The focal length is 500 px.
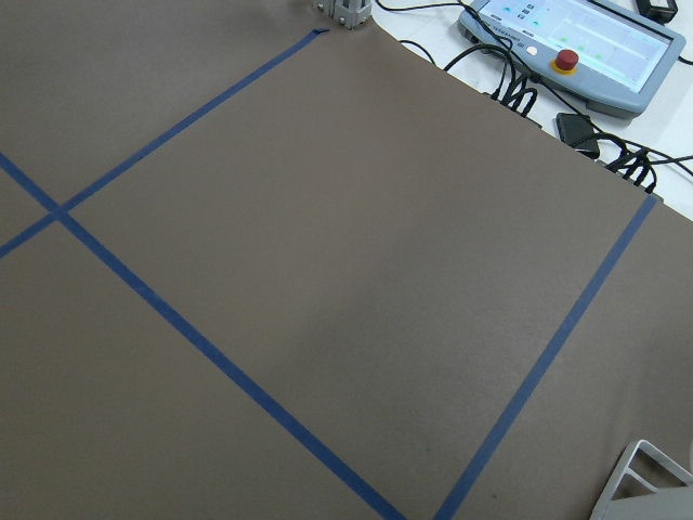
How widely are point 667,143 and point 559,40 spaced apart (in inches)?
8.40

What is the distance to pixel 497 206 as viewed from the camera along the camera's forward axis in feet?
1.575

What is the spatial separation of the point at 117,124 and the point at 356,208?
24.8 cm

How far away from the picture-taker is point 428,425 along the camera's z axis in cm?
37.3

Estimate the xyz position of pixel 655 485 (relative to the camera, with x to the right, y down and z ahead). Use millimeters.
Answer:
(224, 165, 362)

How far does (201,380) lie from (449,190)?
0.283 meters

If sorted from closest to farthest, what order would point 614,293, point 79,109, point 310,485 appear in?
point 310,485
point 614,293
point 79,109

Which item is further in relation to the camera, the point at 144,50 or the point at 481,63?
the point at 481,63

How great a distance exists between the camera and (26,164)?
17.87 inches

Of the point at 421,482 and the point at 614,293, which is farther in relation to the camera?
the point at 614,293

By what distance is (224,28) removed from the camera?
1.870ft

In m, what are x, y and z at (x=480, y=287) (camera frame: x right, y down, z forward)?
(0.115, 0.025, 0.435)

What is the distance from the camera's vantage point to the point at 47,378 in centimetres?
36.4

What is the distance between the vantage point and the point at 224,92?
0.521m

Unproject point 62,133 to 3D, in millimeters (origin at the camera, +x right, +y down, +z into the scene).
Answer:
(-272, -118, 475)

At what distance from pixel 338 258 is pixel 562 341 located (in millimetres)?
200

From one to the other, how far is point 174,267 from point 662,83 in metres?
0.754

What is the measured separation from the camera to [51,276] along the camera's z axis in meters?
0.403

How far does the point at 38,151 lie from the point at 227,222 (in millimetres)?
194

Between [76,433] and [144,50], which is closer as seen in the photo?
[76,433]

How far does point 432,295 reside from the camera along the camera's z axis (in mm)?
427

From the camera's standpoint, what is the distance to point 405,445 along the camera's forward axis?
364mm

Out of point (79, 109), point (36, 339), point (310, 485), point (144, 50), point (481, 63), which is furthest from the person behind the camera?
point (481, 63)
